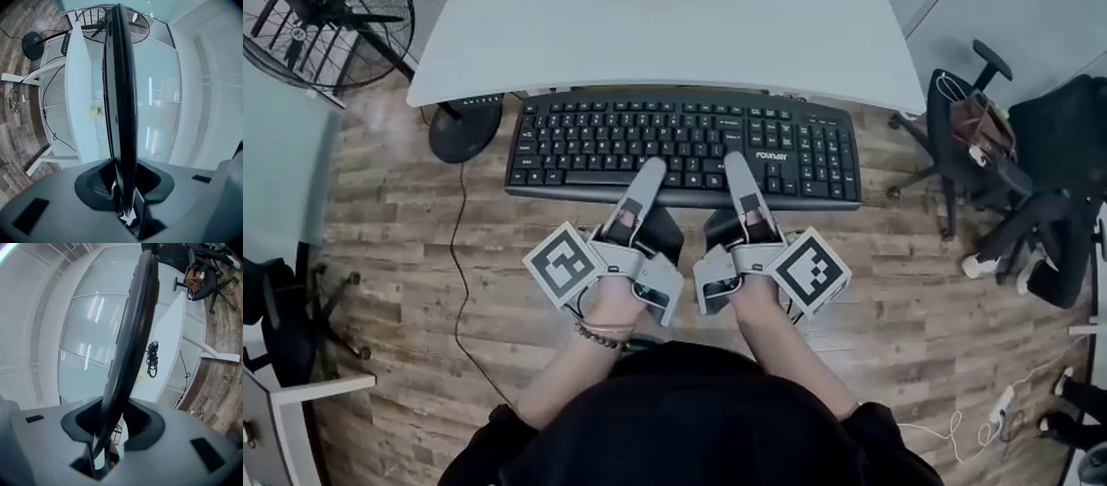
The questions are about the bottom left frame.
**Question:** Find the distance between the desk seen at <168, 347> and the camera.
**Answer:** Estimated at 31.1 cm.

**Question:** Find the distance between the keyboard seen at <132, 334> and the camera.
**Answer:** Estimated at 6.6 cm.

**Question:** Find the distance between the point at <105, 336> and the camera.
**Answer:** Estimated at 91.8 cm.

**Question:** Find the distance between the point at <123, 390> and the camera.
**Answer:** Estimated at 7.7 cm.

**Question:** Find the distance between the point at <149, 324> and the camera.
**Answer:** Estimated at 6.5 cm.

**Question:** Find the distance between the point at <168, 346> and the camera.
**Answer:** Estimated at 30.7 cm.

